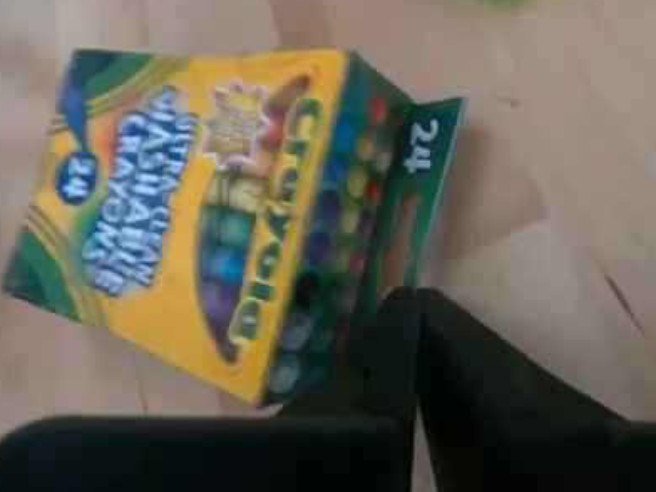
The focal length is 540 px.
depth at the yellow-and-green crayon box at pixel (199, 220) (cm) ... 11
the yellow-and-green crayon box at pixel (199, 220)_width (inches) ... 3
